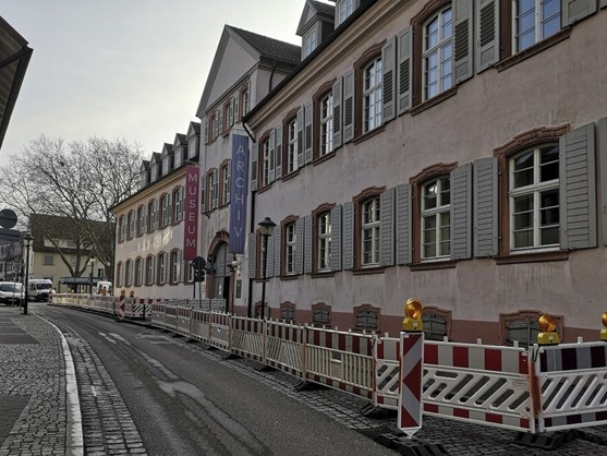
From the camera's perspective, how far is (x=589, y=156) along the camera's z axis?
873 cm

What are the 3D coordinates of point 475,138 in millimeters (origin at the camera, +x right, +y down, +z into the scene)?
(3249, -1696, 11377)

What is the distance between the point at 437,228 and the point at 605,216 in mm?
4274

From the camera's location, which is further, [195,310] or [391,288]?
[195,310]

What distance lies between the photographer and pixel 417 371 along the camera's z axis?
21.3ft

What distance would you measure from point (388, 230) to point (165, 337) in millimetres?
9090

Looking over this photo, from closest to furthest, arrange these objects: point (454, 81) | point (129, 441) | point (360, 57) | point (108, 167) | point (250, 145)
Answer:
point (129, 441), point (454, 81), point (360, 57), point (250, 145), point (108, 167)

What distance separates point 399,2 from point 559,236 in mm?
7393

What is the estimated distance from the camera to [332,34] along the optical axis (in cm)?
1703

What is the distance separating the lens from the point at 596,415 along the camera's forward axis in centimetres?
619

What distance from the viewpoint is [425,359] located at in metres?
6.86

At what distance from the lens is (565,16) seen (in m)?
9.40

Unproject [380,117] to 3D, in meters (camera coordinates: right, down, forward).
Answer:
(1.95, -2.79, 15.28)

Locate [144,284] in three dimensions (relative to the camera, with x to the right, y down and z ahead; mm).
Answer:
(-10912, 3851, 41934)

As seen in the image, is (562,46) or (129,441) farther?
(562,46)

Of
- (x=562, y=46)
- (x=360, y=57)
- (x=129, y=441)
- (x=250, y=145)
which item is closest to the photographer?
(x=129, y=441)

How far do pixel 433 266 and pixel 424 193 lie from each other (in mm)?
1754

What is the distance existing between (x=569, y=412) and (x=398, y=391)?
1.85 metres

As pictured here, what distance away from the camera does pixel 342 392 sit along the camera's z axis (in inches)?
366

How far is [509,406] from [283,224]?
608 inches

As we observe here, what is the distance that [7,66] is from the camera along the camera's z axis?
12834 mm

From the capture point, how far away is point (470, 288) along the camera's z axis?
441 inches

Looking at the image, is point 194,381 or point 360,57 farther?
point 360,57
